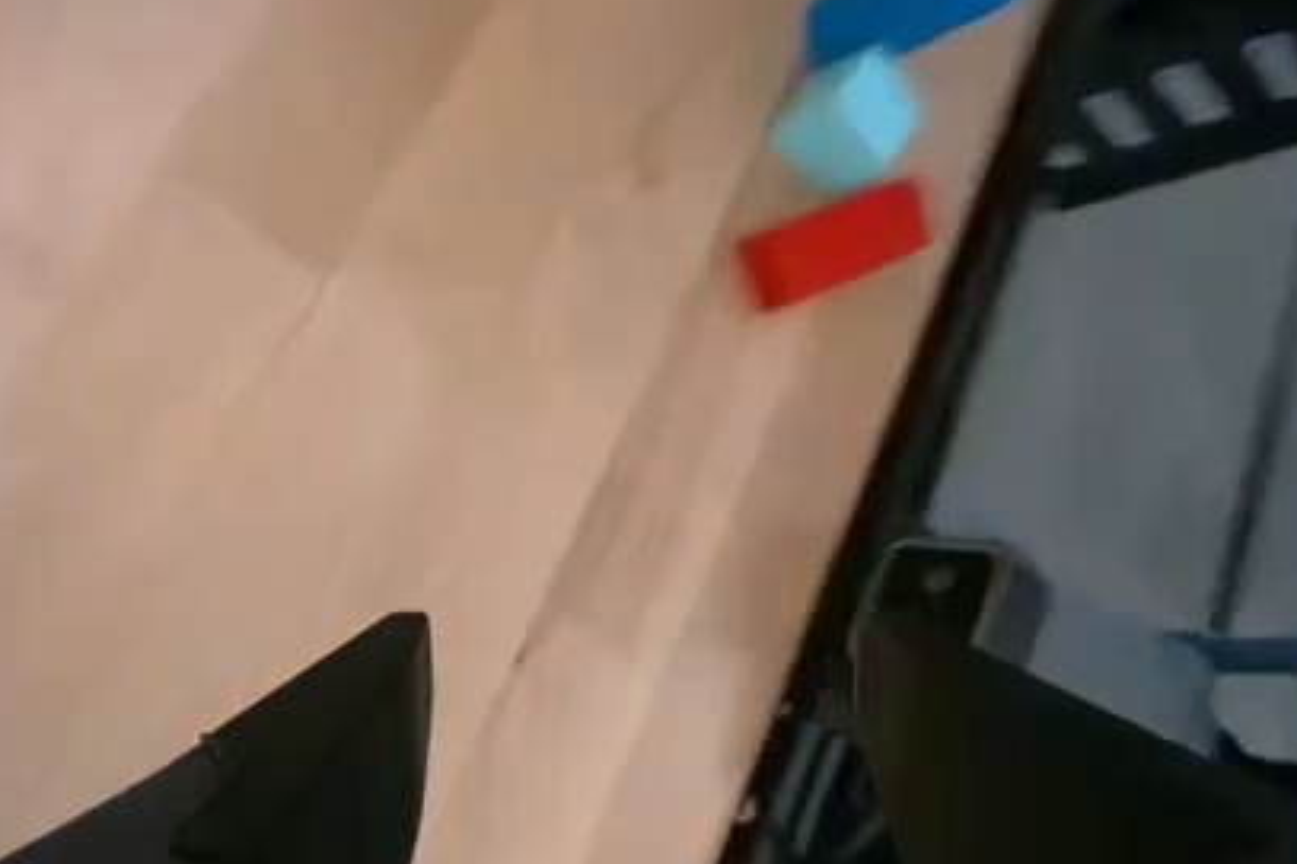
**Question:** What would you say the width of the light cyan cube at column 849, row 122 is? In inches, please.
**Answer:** 1.8

